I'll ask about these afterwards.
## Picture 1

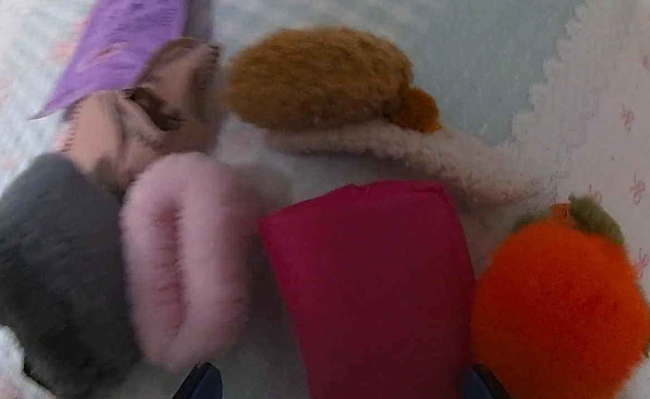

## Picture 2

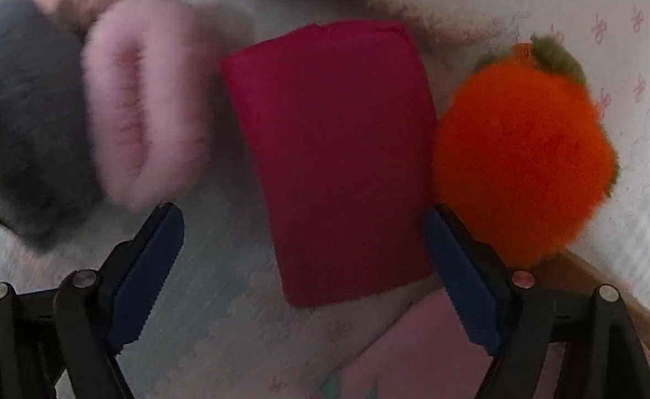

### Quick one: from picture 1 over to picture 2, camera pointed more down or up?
Down

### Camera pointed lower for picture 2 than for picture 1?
Yes

